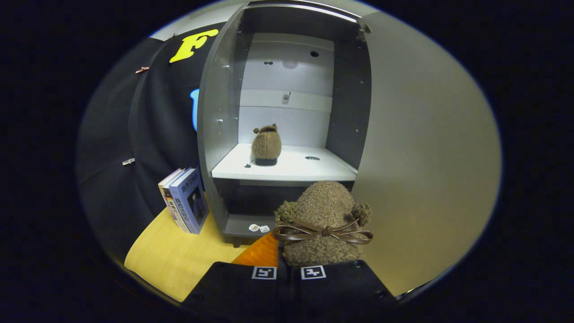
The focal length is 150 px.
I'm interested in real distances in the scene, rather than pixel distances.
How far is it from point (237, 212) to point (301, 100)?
49.9 centimetres

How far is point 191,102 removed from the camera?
1.793 feet

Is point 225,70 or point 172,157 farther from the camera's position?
point 172,157

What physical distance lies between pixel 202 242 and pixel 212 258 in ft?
0.297

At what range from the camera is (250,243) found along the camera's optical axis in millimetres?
437

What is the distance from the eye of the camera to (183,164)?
2.146 feet

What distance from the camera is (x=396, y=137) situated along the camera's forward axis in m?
0.213

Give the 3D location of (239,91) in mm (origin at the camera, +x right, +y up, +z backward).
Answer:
(-180, 307, -434)

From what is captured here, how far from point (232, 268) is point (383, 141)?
318mm

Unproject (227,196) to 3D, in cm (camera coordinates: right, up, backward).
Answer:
(-18.4, -9.6, -39.1)

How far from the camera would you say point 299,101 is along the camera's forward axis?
0.496 m

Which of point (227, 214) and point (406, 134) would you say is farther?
point (227, 214)

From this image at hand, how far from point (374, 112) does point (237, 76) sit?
42.0 cm

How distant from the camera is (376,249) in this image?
0.763ft

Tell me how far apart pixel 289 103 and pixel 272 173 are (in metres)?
0.345

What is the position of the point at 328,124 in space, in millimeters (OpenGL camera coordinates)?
(147, 193, -541)

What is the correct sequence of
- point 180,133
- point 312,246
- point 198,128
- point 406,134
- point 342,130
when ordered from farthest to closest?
point 180,133 → point 342,130 → point 198,128 → point 406,134 → point 312,246

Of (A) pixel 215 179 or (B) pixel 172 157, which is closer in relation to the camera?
(A) pixel 215 179

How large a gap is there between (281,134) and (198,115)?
0.351 metres

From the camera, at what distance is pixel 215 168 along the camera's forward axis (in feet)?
0.978

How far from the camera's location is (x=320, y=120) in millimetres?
533

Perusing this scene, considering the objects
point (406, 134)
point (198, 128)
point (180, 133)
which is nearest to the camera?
point (406, 134)

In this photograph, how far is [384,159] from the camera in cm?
24.8
